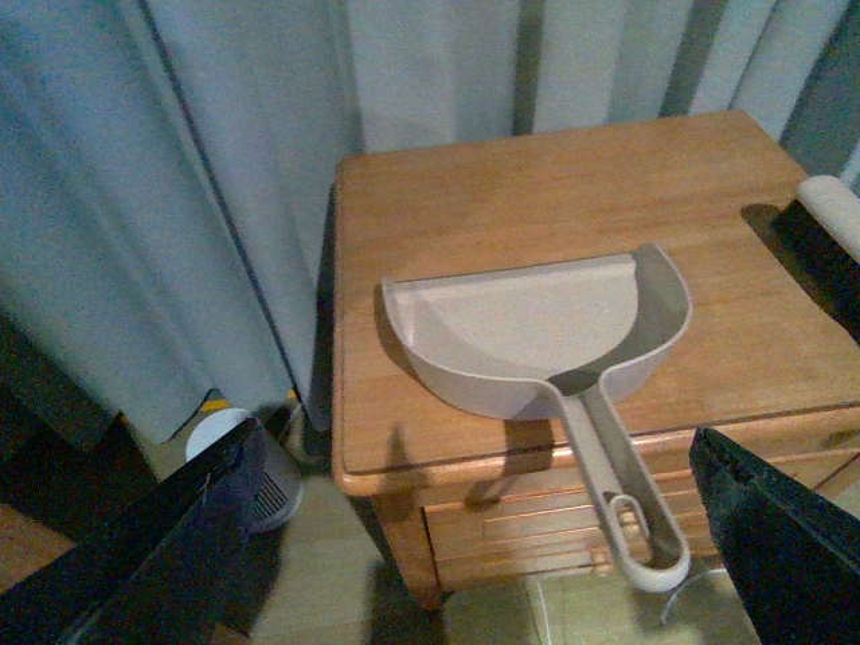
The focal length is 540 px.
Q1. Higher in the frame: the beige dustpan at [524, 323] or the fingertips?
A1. In the frame, the beige dustpan at [524, 323] appears higher than the fingertips.

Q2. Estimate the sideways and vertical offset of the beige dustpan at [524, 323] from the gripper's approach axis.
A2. Move 7.0 cm to the right and 14.5 cm down.

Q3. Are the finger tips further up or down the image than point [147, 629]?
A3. In the image, the finger tips appear further up.

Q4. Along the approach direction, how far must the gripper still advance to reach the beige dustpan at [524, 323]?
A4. 30.3 cm from the fingertips.

